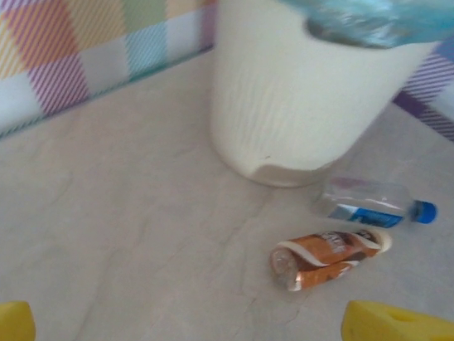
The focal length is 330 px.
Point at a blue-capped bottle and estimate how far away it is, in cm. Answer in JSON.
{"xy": [370, 202], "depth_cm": 43.6}
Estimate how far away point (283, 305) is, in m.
0.398
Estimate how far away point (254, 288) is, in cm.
40.8
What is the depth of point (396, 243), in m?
0.453
